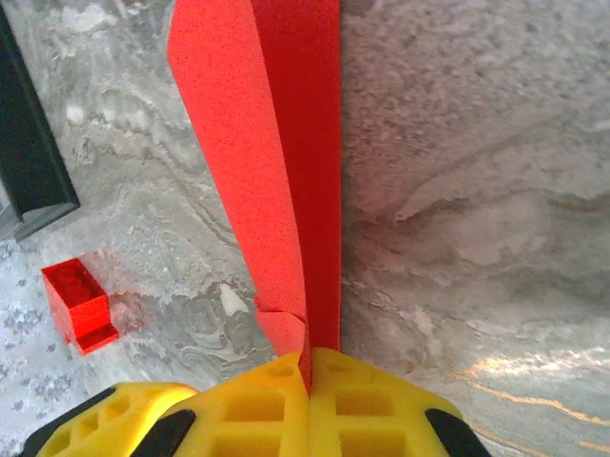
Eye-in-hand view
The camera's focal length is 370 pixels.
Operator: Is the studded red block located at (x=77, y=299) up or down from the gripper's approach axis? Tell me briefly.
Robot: You'd move down.
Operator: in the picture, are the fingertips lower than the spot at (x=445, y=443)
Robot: No.
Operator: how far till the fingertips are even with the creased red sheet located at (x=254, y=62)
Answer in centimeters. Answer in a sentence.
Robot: The approach-axis offset between the TCP and the creased red sheet located at (x=254, y=62) is 6.4cm.
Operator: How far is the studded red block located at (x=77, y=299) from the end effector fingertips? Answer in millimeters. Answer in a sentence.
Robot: The straight-line distance between the gripper tips and the studded red block located at (x=77, y=299) is 307mm.
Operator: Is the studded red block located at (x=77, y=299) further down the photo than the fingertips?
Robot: No.
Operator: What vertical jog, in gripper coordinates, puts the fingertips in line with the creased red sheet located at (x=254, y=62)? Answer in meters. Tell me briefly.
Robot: It's 0.070m up in the gripper's frame.
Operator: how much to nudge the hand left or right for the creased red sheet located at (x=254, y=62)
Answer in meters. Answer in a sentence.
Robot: Laterally, the creased red sheet located at (x=254, y=62) lies away from the gripper tips by 0.018m to the left.
